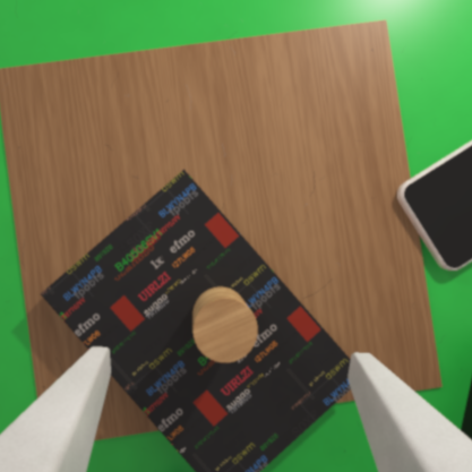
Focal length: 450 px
whats the distance to the book from the gripper fingers
(Unit: centimeters) Use a full sentence.
Answer: The book is located 13.9 cm from the end effector's fingertips.
How far does the hand need to go straight ahead to be even with the cylinder? (Unit: centimeters) Use a full sentence.
Answer: Moving straight along its axis, the tool tip reaches the level of the cylinder after 7.3 cm.
How deep is the phone relative to the fingertips, in the gripper's pointing direction? (Unit: centimeters) Use a full sentence.
Answer: Only counting the approach direction, the phone is forward of the fingertip plane by 17.0 cm.
Robot self-check: advance 30 cm in gripper direction; still short of pixel x=207, y=97? True or false?
Answer: false
Should the TCP slide left or right to align with the phone? Use a full sentence.
Answer: In this image, the phone sits on the gripper's right.
how far left right up down to get on pixel x=207, y=97
(Unit: centimeters) Use a full sentence.
Answer: Depth aside, aligning with pixel x=207, y=97 needs a move of 1.0 cm to the left and 7.8 cm up.
